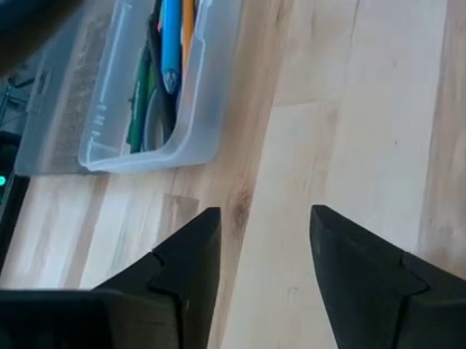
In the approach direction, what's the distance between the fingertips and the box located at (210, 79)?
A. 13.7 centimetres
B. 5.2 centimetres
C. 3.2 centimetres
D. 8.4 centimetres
A

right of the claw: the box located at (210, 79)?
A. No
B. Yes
A

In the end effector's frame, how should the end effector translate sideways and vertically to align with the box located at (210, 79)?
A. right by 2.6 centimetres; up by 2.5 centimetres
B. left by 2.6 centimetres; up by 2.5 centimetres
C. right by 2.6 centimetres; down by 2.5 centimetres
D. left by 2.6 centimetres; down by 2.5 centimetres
B

